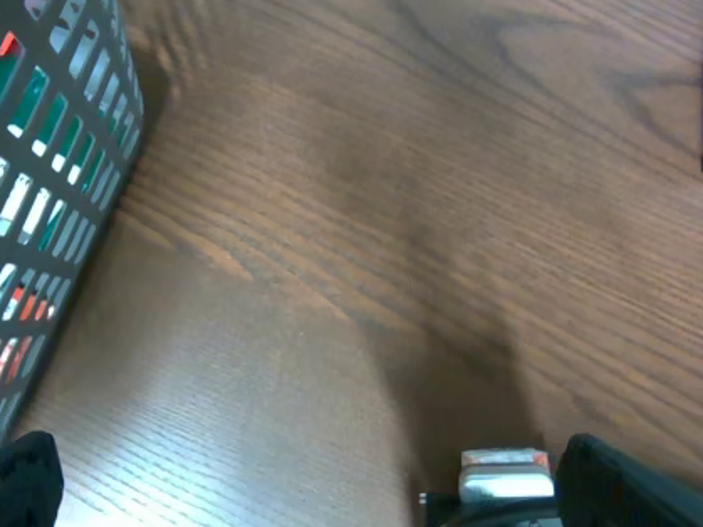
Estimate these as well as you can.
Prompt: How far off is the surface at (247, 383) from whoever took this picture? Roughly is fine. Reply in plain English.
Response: The surface at (247, 383) appears at a camera distance of 15 inches.

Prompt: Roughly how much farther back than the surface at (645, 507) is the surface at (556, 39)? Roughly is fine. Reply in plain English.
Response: Along the optical axis, the surface at (556, 39) is offset behind the surface at (645, 507) by 14 inches.

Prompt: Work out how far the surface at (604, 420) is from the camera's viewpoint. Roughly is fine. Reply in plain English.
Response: Along the camera's viewing axis, the surface at (604, 420) is 16 inches out.

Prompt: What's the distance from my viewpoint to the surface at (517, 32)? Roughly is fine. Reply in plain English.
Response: The camera is separated from the surface at (517, 32) by 17 inches.

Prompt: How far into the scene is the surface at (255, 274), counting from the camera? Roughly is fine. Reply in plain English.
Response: The surface at (255, 274) appears at a camera distance of 15 inches.

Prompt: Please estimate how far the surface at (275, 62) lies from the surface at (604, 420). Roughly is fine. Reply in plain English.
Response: Measured point to point, the surface at (275, 62) and the surface at (604, 420) are 14 inches apart.

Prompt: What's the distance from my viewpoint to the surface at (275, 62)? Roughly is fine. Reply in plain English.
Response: The camera is separated from the surface at (275, 62) by 16 inches.

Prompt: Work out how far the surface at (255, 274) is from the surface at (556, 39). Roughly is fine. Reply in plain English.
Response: A string stretched from the surface at (255, 274) to the surface at (556, 39) would measure 12 inches.

